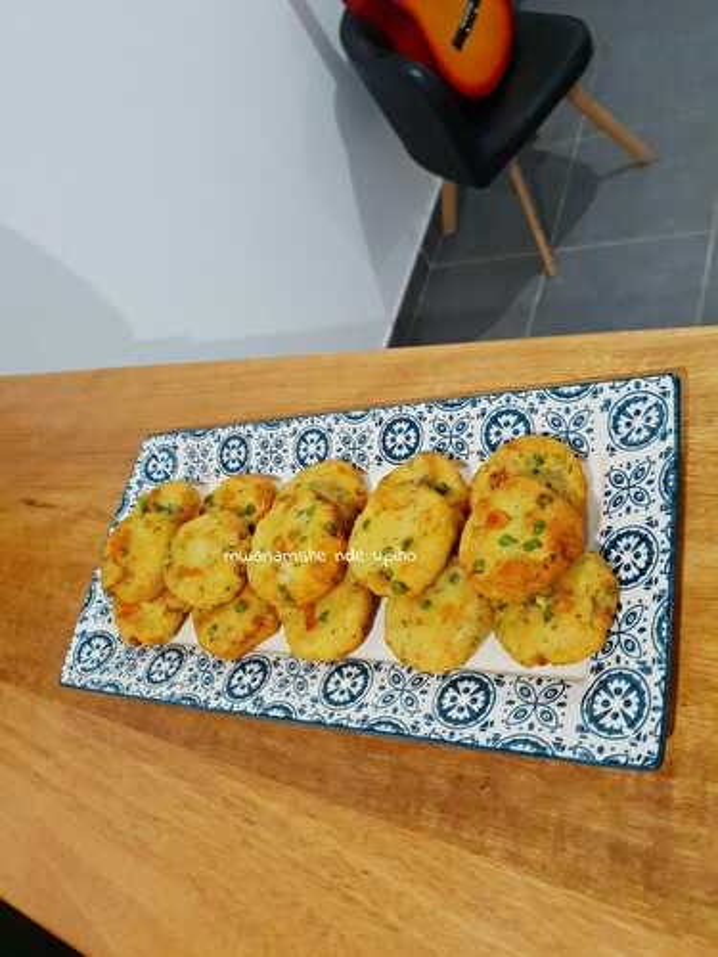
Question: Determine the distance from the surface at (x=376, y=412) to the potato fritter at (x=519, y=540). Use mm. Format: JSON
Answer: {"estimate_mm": 141}

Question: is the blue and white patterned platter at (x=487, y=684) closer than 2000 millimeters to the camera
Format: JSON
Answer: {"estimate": true}

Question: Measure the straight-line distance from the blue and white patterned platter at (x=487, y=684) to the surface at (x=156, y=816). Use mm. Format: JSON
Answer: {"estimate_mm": 223}

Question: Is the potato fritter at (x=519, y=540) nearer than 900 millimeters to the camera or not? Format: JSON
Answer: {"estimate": true}

